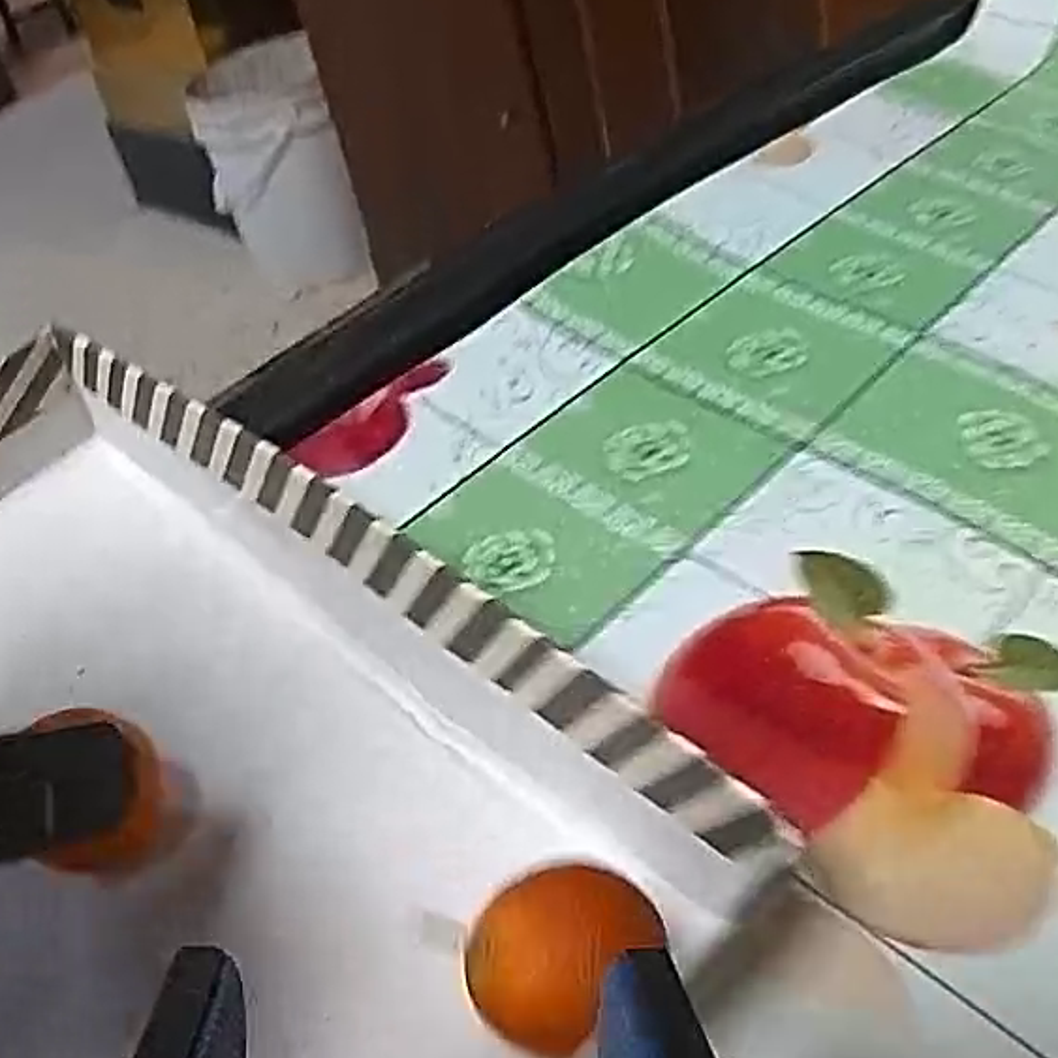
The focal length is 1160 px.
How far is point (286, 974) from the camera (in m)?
0.200
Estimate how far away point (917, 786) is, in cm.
20.2
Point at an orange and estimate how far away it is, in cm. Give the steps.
Location: (544, 946)
Endpoints: (491, 1027), (615, 876)
Apparent span = √((615 - 491)² + (1027 - 876)²) = 195 px
Physical span ≈ 3.0 cm
Depth = focal length × physical span / apparent span = 1160 × 3.0 / 195 = 17.8 cm
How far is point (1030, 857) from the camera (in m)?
0.187
